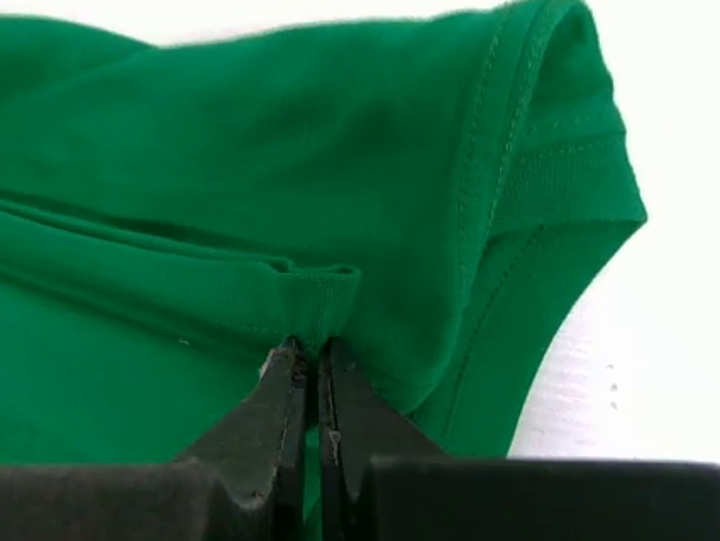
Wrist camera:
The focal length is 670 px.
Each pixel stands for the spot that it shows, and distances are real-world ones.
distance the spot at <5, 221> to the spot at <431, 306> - 115 mm
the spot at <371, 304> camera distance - 151 mm
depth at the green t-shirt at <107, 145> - 173 mm
